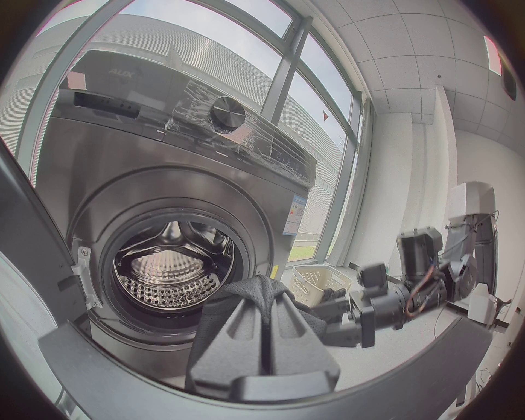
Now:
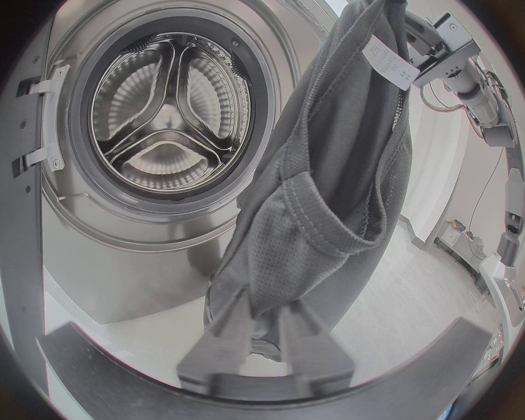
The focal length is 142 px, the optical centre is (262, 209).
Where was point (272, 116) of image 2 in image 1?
[247, 272]
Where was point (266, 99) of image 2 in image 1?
[242, 262]
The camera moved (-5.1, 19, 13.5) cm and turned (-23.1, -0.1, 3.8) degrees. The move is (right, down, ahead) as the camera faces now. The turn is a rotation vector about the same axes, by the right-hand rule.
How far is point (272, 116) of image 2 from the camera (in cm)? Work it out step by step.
Same point in image 1: (247, 272)
Lens distortion: too large to triangulate
Estimated depth ≈ 23.8 cm
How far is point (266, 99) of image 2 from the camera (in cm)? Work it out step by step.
Same point in image 1: (242, 262)
Lens distortion: too large to triangulate
Estimated depth ≈ 21.6 cm
